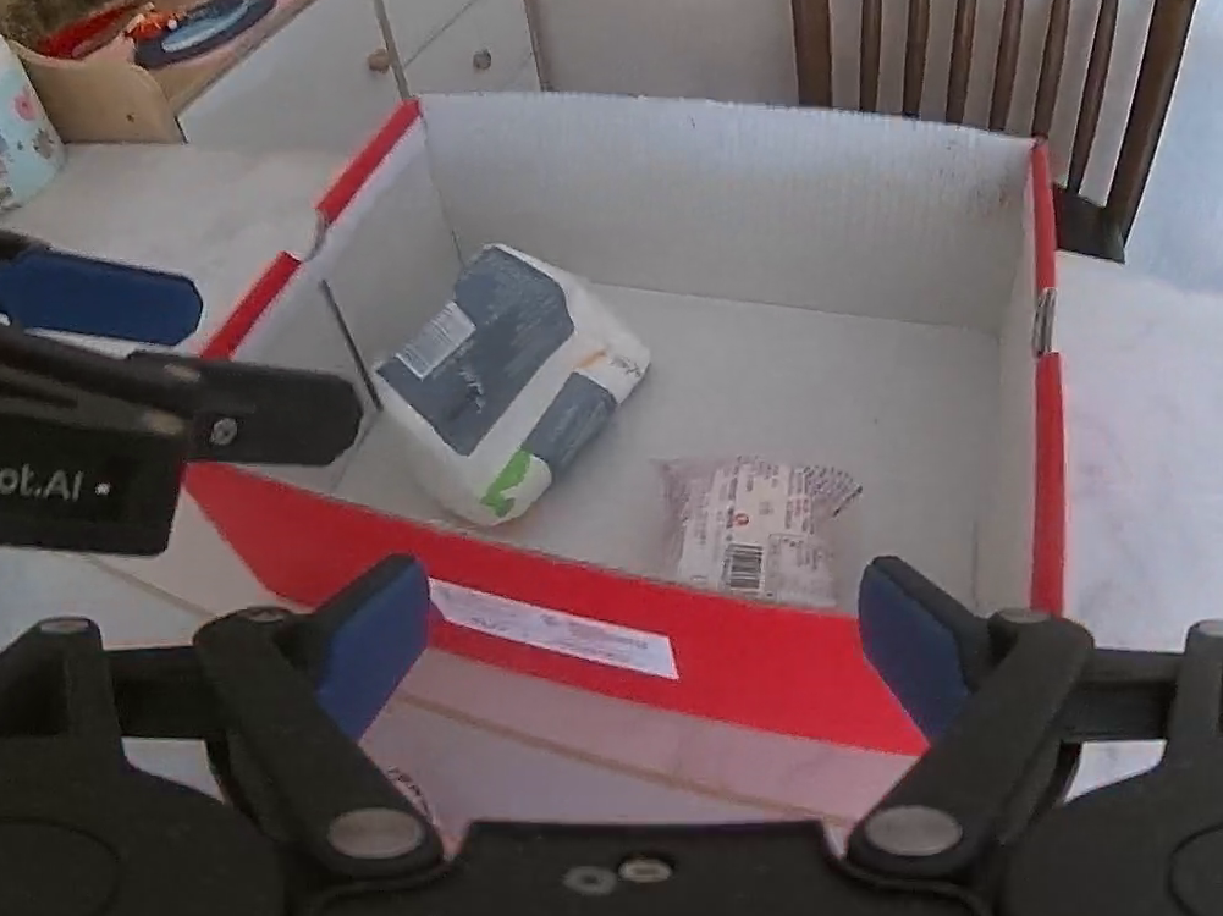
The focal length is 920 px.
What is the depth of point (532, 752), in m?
0.292
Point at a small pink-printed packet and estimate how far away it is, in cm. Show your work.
Position in the image: (760, 528)
Edges: (669, 517), (831, 539)
Size in the image = √((831 - 669)² + (539 - 517)²) = 163 px
Actual size ≈ 5.5 cm
Distance from the camera = focal length · actual size / size in the image = 920 · 5.5 / 163 = 31.0 cm
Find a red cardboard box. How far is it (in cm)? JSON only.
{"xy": [571, 632], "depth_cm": 25.8}
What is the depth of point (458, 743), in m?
0.296
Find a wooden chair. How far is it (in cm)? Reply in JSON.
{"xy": [1012, 14], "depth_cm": 89.0}
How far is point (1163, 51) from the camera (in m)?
0.773
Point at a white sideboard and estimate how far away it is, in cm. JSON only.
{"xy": [412, 3], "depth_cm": 88.9}
